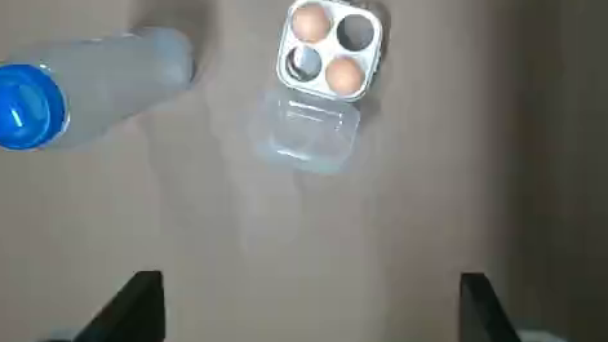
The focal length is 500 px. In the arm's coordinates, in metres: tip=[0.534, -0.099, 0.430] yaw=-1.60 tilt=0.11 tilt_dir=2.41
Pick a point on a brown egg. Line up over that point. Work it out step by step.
Brown egg: at (344, 72)
Where the gripper would land: (367, 87)
Gap right in the picture ~ -0.024 m
Gap up in the picture ~ 0.016 m
Picture right, in the arm's axes = (cos(yaw), sin(yaw)) = (cos(-1.60), sin(-1.60)) = (-0.029, -1.000)
Picture up, in the arm's axes = (-sin(yaw), cos(yaw)) = (1.000, -0.029)
Move = gap right * picture right + gap up * picture up = -0.024 * (-0.029, -1.000) + 0.016 * (1.000, -0.029) = (0.017, 0.024) m
Target = tip + move = (0.534, -0.099) + (0.017, 0.024) = (0.551, -0.075) m
Distance to move = sqrt(0.017**2 + 0.024**2) = 0.029 m
Already lined up (within 0.02 m)? 0.029 >= 0.02, so no
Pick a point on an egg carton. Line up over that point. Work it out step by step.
Egg carton: at (353, 39)
Where the gripper would land: (367, 87)
Gap right in the picture ~ -0.016 m
Gap up in the picture ~ 0.050 m
Picture right, in the arm's axes = (cos(yaw), sin(yaw)) = (cos(-1.60), sin(-1.60)) = (-0.029, -1.000)
Picture up, in the arm's axes = (-sin(yaw), cos(yaw)) = (1.000, -0.029)
Move = gap right * picture right + gap up * picture up = -0.016 * (-0.029, -1.000) + 0.050 * (1.000, -0.029) = (0.050, 0.015) m
Target = tip + move = (0.534, -0.099) + (0.050, 0.015) = (0.584, -0.084) m
Distance to move = sqrt(0.050**2 + 0.015**2) = 0.052 m
Already lined up (within 0.02 m)? 0.052 >= 0.02, so no
